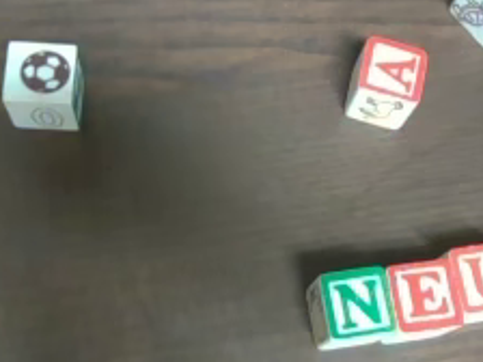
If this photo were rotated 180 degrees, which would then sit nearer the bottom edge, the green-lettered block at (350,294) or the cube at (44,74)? The cube
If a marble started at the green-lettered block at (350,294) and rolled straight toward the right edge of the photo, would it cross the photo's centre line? No
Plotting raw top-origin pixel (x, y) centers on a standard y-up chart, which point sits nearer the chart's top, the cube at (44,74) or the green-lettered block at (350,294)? The green-lettered block
